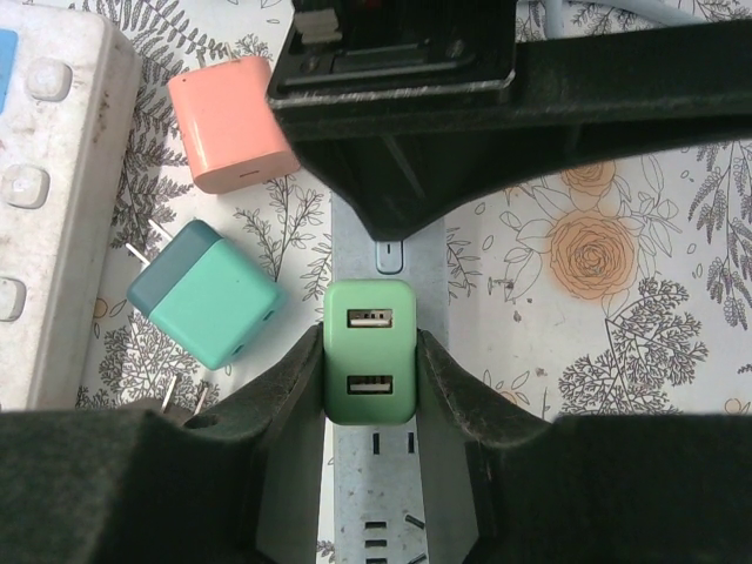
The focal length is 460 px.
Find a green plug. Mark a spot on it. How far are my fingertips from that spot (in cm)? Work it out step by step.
Where the fingertips would meet: pixel (372, 339), depth ≈ 14.9 cm
Green plug: pixel (369, 314), depth ≈ 12.8 cm
Forward = object depth − fingertip depth = 12.8 − 14.9 = -2.1 cm
Right of the fingertips ≈ -0.1 cm
Down from the fingertips ≈ -1.0 cm
Straight-line distance = √(forward² + right² + down²) = √((-2.1)² + (-0.1)² + (-1.0)²) = 2.3 cm
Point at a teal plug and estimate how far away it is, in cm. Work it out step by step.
Pixel: (202, 293)
Edge pixels: (159, 254), (254, 336)
Apparent size = √((254 − 159)² + (336 − 254)²) = 125 px
Real size ≈ 4.7 cm
Distance from the camera = focal length × real size / apparent size = 460 × 4.7 / 125 = 17.3 cm
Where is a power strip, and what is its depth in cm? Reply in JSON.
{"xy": [68, 67], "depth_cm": 17.4}
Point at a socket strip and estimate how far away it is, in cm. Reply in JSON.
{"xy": [380, 522], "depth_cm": 16.6}
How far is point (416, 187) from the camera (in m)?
0.135
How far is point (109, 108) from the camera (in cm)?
18.3
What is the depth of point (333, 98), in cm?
9.2
